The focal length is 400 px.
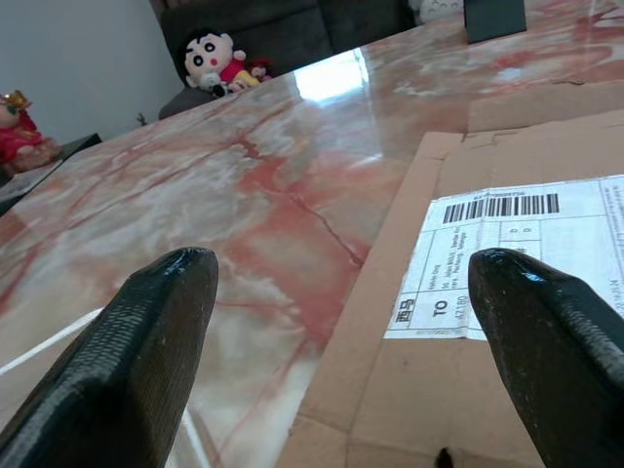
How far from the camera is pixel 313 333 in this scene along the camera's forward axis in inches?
6.98

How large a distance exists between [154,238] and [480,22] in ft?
1.530

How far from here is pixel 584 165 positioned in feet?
0.666

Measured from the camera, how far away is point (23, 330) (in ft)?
0.854

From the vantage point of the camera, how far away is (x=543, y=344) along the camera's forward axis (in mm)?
69

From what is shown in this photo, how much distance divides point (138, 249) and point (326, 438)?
0.756ft

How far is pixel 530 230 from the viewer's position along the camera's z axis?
17.9 centimetres

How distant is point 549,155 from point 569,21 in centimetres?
33.7

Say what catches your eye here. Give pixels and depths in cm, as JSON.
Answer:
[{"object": "label", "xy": [554, 234], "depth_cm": 17.2}]

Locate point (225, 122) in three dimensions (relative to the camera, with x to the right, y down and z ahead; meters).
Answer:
(-0.125, -0.151, 0.550)

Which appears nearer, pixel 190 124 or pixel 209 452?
pixel 209 452

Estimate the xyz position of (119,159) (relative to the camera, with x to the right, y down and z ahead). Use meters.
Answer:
(-0.285, -0.104, 0.571)

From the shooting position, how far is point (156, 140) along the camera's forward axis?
23.32 inches

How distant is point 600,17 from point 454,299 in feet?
1.491

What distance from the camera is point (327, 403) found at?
0.145 metres

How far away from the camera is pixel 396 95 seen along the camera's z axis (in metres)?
0.424

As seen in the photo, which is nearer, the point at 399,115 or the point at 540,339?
the point at 540,339

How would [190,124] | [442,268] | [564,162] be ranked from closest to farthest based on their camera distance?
[442,268]
[564,162]
[190,124]
